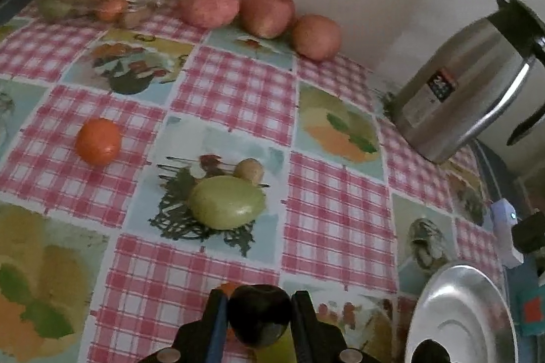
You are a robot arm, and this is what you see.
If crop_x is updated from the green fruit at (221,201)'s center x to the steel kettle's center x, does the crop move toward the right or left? right
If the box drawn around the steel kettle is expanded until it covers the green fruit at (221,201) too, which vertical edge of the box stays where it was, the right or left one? right
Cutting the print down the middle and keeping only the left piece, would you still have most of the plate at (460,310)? no
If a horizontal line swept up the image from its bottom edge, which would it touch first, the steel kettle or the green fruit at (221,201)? the green fruit
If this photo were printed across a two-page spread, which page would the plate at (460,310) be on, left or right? right
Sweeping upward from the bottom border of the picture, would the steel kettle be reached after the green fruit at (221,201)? yes
